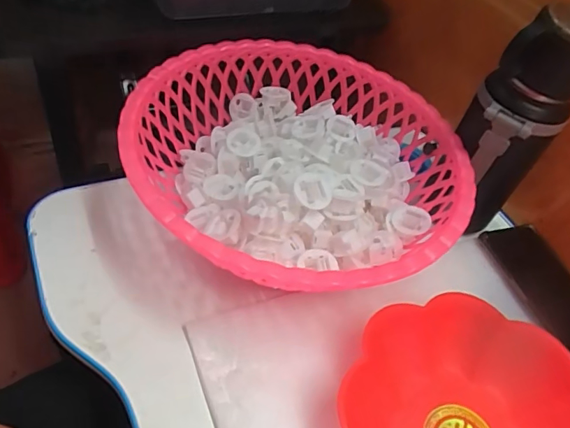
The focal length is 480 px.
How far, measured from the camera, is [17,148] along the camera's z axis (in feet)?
2.739

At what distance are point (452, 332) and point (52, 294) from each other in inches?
12.95

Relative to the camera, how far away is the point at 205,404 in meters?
0.355

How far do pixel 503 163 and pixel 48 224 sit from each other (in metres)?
0.423

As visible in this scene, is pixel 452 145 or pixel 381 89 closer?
pixel 452 145

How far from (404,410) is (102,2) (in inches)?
19.92

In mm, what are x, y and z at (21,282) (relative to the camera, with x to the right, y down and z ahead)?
(-568, 148, 1035)

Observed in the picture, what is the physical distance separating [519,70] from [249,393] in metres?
0.343

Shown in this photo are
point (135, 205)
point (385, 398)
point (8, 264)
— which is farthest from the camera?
point (8, 264)

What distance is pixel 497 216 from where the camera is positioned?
0.522 meters

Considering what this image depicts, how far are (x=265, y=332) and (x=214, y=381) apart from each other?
0.057 m

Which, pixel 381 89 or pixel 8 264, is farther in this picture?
pixel 8 264

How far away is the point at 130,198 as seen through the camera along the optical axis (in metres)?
0.466

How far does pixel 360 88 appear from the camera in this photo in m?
0.537

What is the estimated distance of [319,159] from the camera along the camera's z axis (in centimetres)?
44.4

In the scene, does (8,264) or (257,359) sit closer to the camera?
(257,359)

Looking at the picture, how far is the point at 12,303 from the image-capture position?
1.016 metres

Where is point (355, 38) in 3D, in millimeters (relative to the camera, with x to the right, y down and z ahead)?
(91, -229, 621)

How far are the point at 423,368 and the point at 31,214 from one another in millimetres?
368

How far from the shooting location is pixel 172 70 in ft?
1.495

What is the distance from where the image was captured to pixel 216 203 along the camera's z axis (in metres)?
0.427

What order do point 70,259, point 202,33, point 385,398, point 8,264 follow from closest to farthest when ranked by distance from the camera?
point 385,398
point 70,259
point 202,33
point 8,264

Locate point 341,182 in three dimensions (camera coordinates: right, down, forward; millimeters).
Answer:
(50, -28, 426)
